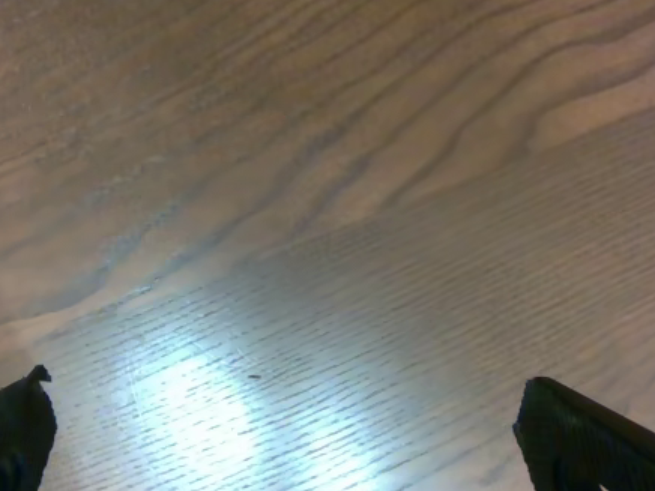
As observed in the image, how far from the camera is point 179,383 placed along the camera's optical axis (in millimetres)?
254

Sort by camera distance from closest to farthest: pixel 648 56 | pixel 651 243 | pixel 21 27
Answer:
1. pixel 21 27
2. pixel 648 56
3. pixel 651 243

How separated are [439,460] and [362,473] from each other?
4.5cm

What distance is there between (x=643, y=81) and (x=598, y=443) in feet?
0.772

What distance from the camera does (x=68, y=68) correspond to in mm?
210

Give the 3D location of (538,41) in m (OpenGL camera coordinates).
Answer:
(0.099, 0.096, -0.238)

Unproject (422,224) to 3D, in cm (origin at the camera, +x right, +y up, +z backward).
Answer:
(4.7, 1.1, -25.2)

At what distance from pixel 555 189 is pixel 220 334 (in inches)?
7.33

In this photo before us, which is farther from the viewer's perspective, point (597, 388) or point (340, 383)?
point (597, 388)

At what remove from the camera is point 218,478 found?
10.69 inches

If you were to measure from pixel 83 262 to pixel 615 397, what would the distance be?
0.988 feet

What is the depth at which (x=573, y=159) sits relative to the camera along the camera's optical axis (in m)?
0.254

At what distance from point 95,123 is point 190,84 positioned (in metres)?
0.048

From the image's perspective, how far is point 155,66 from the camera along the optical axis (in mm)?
215

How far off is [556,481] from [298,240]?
17.3cm

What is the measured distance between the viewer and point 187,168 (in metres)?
0.228

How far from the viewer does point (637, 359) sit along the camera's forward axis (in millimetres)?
289

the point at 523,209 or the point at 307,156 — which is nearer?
the point at 307,156

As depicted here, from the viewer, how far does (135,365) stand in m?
0.249

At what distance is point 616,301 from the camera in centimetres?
27.8

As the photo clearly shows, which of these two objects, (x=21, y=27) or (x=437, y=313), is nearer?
(x=21, y=27)

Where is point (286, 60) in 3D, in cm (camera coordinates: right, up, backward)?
(-1.9, 8.5, -22.3)

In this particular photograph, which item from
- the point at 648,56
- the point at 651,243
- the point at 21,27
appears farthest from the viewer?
the point at 651,243
